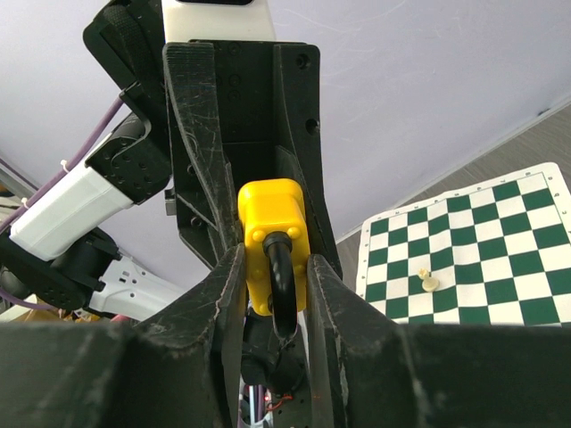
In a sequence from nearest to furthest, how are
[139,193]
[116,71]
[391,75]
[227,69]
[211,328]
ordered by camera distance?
[211,328]
[227,69]
[116,71]
[139,193]
[391,75]

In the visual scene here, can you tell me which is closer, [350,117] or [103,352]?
[103,352]

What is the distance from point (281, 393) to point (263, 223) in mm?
522

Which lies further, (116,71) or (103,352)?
(116,71)

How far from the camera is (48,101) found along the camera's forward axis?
637mm

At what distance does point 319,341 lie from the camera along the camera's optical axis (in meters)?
0.10

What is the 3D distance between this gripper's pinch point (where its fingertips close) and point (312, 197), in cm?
4.0

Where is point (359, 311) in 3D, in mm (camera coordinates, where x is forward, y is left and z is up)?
(86, -17, -22)

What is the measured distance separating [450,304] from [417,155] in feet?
1.12

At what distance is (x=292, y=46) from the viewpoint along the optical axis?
18.8 centimetres

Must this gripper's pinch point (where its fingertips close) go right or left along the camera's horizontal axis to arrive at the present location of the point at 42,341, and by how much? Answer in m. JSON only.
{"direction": "left", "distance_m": 0.018}

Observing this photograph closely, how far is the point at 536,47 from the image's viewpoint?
0.69m

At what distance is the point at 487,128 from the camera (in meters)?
0.76

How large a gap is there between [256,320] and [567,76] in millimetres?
727

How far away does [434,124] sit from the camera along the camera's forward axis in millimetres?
745

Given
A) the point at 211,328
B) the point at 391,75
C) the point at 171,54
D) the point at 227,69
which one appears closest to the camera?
the point at 211,328

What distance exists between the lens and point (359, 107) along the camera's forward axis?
71.2 cm

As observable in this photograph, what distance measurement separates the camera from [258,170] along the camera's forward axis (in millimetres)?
208

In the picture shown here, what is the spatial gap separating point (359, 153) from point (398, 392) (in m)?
0.75

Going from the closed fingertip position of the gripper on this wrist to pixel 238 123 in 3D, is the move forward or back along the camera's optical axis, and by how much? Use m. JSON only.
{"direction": "forward", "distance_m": 0.051}

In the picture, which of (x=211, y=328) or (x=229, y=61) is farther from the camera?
(x=229, y=61)

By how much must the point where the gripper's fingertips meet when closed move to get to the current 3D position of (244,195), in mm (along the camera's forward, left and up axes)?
(1, 13, 24)

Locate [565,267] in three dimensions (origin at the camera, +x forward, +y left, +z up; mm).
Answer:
(483, -354, -67)

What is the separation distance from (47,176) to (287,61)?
68.1cm

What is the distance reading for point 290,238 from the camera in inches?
5.52

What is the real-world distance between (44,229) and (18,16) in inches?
15.12

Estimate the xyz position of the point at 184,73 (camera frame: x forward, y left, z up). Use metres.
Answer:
(0.173, 0.046, 0.063)
